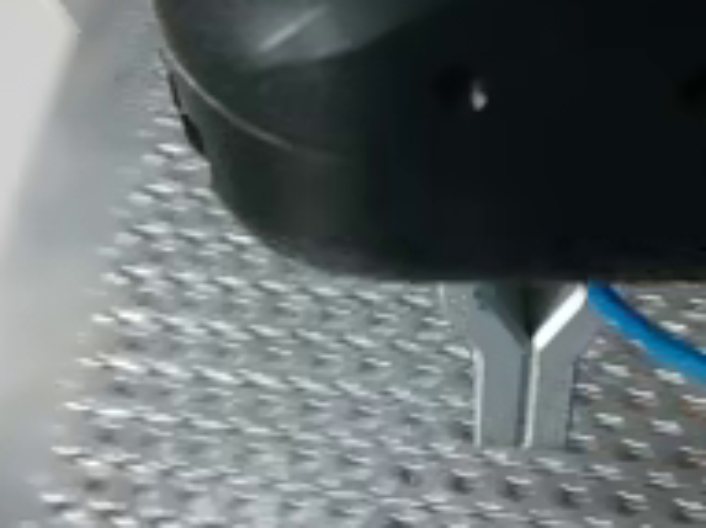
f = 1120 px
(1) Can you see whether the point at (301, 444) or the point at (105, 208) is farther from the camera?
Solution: point at (105, 208)
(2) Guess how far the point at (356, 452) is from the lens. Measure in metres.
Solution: 0.419
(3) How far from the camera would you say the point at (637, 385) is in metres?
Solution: 0.407
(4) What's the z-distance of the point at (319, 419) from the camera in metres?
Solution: 0.428
